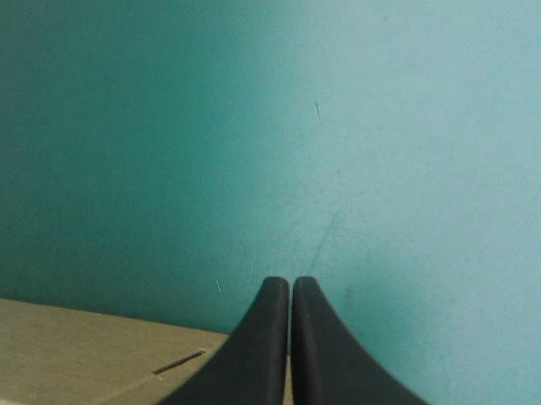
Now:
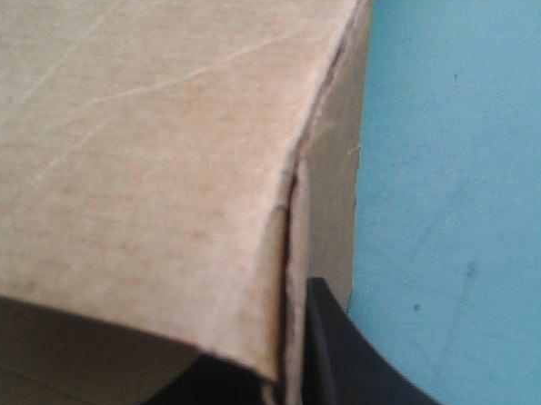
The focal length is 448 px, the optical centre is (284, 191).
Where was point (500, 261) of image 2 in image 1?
[369, 280]
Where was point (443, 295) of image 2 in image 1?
hidden
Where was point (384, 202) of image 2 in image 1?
[275, 246]
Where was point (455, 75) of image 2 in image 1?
[317, 104]
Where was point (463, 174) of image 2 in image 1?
[334, 206]
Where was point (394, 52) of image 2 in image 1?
[260, 87]
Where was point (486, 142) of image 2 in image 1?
[349, 170]
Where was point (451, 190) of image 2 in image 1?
[326, 223]
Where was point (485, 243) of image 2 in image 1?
[356, 267]
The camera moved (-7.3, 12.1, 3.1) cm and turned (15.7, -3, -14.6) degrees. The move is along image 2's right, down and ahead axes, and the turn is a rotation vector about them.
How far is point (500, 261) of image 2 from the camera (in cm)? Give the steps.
In image 1: (369, 280)
Lens distortion: small
Corrected for the turn = (369, 280) rotated by (-15.7, 3, 14.6) degrees = (359, 444)
Disparity in y = 444 − 261 = 183 px
Pixels from centre = 444 − 191 = 253 px
Depth = (focal length × move down − pixels from centre × move ahead) ÷ disparity = (448 × 12.1 − 253 × 3.1) ÷ 183 = (5420.8 − 784.3) ÷ 183 = 4636.5 ÷ 183 = 25.3 cm
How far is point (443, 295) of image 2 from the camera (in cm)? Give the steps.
In image 1: hidden, so can't triangulate
Depth by eye ≈ 24.8 cm
